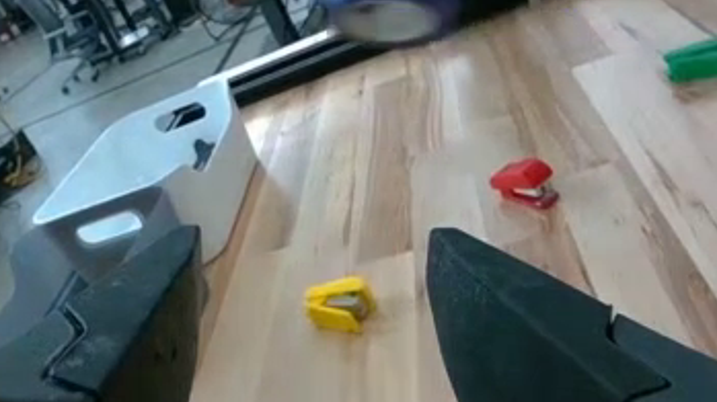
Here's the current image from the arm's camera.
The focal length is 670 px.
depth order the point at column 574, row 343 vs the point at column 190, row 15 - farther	The point at column 190, row 15.
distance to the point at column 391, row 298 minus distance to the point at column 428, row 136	-14.8 centimetres.
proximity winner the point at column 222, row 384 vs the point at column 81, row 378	The point at column 81, row 378.
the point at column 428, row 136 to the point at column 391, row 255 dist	14.7 centimetres.
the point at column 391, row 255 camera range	43.1 centimetres.
